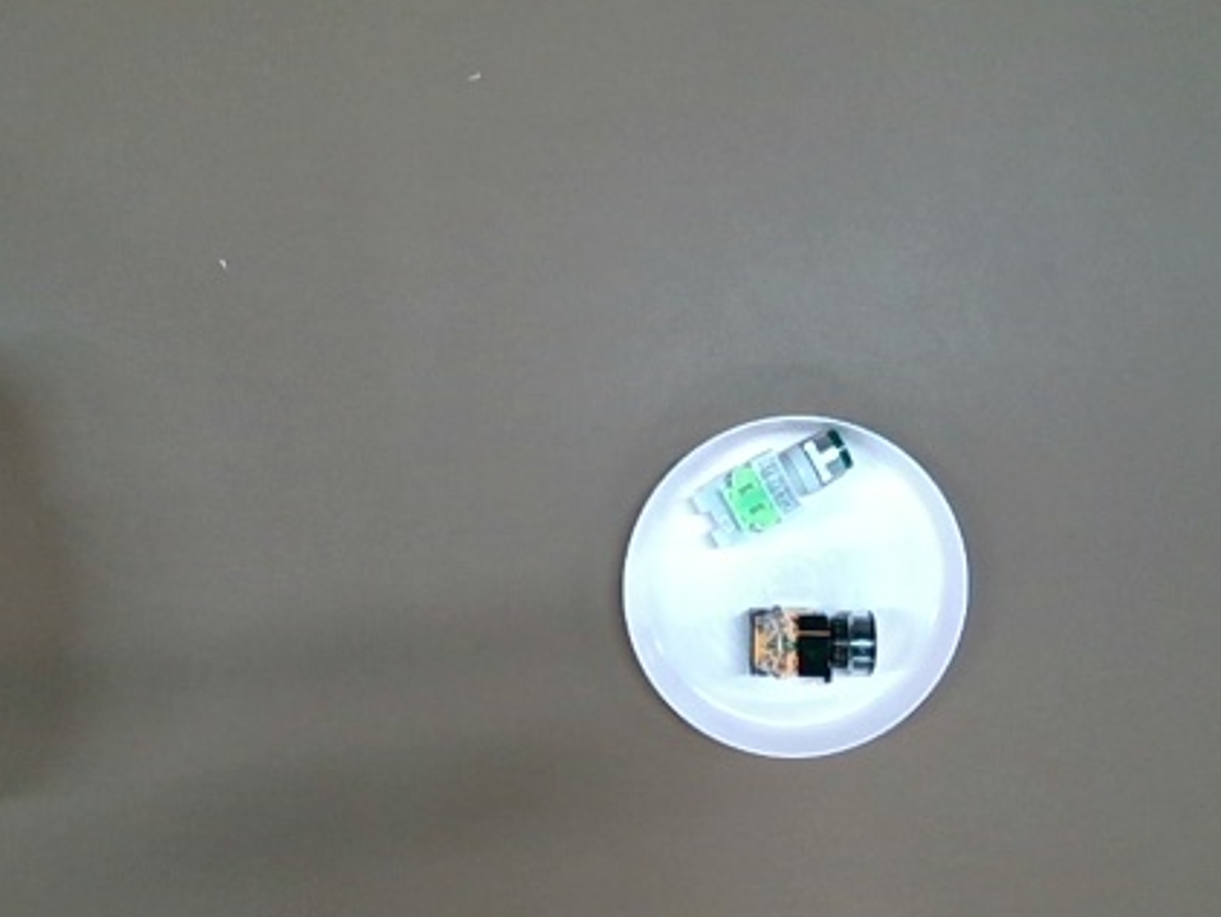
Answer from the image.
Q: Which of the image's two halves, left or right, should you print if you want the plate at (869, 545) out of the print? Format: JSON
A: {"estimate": "left"}
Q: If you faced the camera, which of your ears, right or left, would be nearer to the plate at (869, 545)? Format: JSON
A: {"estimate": "left"}
